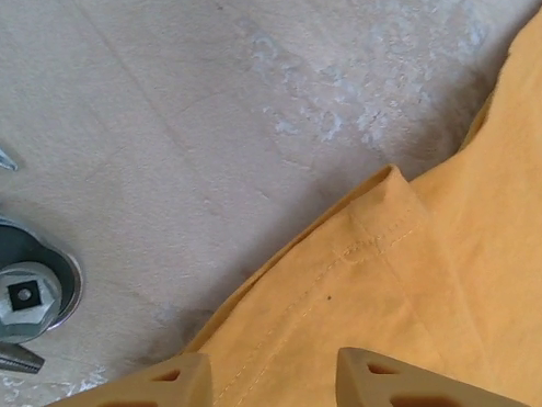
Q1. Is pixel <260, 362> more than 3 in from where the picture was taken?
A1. Yep.

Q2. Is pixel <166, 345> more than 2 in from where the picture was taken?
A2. Yep.

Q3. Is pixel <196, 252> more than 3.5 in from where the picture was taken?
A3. Yep.

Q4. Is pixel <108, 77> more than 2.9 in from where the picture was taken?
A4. Yep.

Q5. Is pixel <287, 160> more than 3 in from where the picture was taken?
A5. Yep.

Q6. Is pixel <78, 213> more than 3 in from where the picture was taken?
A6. Yep.

